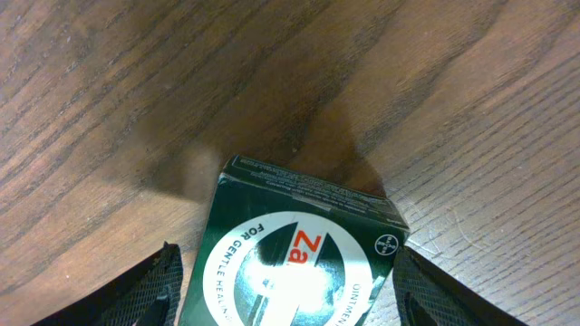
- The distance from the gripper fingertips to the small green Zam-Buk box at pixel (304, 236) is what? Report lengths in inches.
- 0.5 inches.
